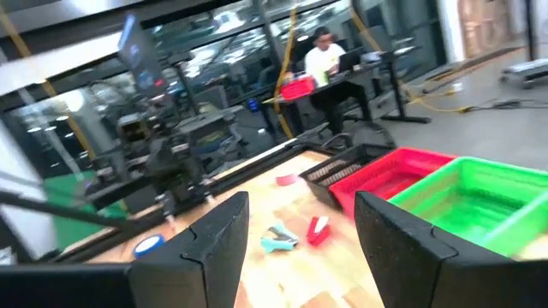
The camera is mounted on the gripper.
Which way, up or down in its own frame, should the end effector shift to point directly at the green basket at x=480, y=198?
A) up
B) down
B)
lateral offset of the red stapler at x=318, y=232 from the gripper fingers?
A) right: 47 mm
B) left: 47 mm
A)
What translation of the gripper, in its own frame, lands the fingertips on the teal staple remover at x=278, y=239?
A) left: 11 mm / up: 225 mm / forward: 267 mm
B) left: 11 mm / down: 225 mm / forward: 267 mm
B)
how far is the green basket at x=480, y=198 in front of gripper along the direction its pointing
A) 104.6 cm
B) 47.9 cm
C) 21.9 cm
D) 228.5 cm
C)
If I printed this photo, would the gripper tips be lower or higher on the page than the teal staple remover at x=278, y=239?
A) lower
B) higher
B)
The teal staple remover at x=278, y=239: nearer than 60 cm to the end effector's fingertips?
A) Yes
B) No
A)
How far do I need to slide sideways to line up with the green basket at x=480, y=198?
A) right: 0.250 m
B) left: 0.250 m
A)
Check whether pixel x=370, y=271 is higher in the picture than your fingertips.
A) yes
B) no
B)
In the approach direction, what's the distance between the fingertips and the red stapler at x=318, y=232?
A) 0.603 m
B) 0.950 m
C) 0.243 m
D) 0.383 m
C)
